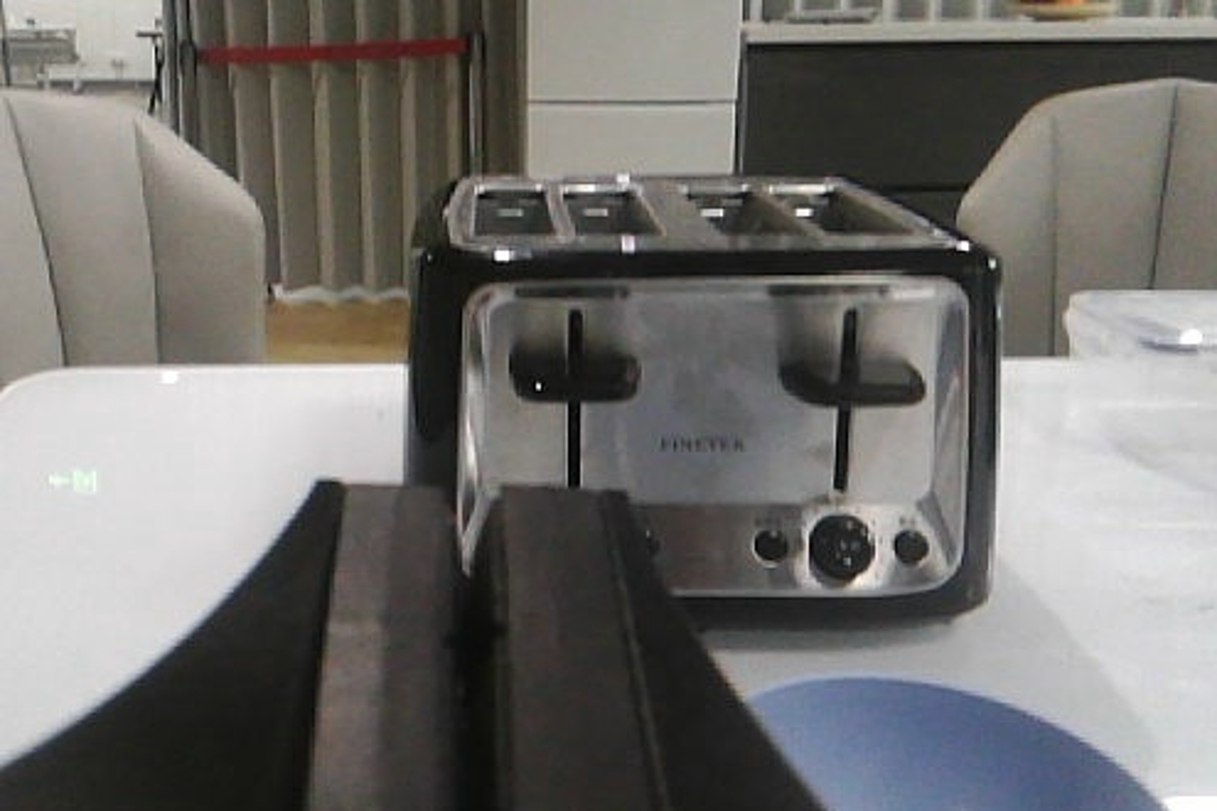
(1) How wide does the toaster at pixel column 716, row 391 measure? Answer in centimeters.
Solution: 25.0 cm
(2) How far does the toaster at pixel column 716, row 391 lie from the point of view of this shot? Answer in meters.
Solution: 0.512 m
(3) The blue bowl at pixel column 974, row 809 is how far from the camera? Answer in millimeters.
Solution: 389 mm
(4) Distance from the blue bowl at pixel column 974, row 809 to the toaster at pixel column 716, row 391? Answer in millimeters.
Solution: 184 mm
